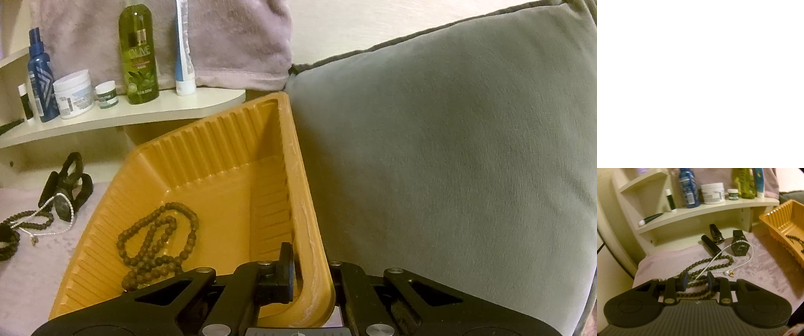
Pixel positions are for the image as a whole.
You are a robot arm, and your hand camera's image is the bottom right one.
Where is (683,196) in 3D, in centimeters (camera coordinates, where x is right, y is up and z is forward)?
(-4.1, 14.7, 23.3)

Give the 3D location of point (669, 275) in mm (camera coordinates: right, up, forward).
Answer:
(-64, -55, 200)

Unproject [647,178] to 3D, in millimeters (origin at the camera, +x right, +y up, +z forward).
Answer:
(-117, 165, 151)

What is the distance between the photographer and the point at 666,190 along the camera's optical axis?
0.210 metres

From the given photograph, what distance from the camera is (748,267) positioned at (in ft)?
0.570

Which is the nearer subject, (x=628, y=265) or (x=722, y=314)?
(x=722, y=314)

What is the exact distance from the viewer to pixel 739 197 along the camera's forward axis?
0.256 metres

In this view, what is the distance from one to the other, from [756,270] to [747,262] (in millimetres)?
28

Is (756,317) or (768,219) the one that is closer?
(756,317)

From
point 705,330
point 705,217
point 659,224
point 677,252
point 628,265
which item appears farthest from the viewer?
point 628,265

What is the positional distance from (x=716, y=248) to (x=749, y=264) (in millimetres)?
83

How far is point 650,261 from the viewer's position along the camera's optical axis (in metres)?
0.249

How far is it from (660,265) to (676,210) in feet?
0.514

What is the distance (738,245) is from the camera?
0.198 metres

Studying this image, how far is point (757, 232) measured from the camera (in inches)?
10.27

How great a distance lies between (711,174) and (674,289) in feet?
0.974

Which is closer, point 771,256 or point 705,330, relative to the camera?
point 705,330

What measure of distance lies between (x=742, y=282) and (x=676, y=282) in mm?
66

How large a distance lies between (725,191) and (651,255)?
1.007ft

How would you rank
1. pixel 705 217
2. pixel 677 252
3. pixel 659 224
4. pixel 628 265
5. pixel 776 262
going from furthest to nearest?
1. pixel 628 265
2. pixel 705 217
3. pixel 677 252
4. pixel 659 224
5. pixel 776 262

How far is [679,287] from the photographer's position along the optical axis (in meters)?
0.085

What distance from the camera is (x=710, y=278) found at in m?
0.107

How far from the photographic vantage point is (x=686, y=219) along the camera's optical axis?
0.316 metres
